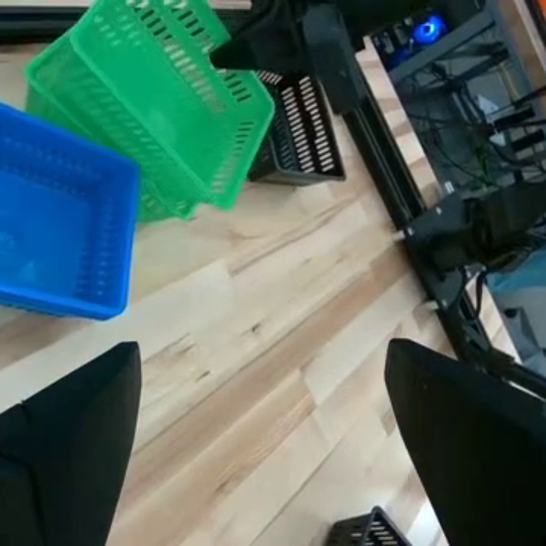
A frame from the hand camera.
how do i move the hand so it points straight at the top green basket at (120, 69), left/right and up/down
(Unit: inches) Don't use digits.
left four inches / up three inches
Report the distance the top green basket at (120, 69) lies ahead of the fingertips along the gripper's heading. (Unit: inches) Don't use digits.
thirteen inches
